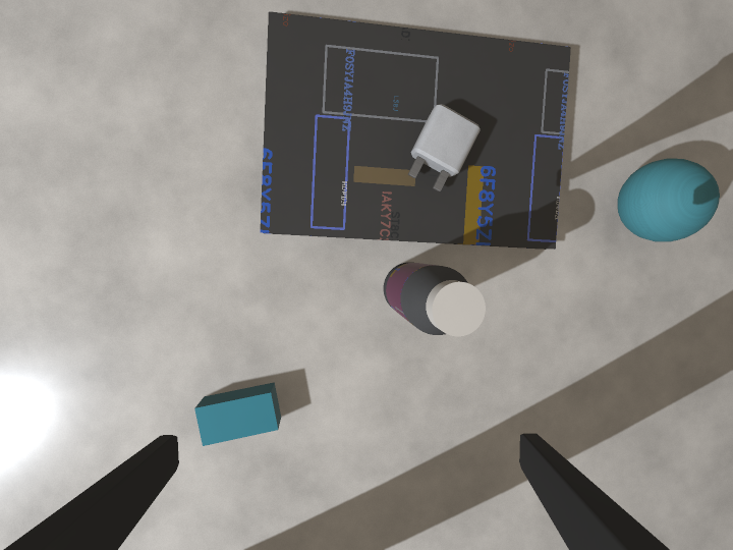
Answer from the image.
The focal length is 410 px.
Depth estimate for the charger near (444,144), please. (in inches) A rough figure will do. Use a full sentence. From the viewpoint of this photo, the charger near (444,144) is 12 inches away.
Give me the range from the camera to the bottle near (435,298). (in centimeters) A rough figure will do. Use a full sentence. Measured from the camera, the bottle near (435,298) is 22 centimeters away.
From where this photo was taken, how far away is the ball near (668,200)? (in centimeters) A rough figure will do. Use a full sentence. In camera coordinates, the ball near (668,200) has a depth of 31 centimeters.
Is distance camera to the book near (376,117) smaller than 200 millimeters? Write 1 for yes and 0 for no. 0
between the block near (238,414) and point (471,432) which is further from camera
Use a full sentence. In this photo, of the block near (238,414) and point (471,432), the more distant one is point (471,432).
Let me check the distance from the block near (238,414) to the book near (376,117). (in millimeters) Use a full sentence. The Euclidean distance from the block near (238,414) to the book near (376,117) measures 253 millimeters.
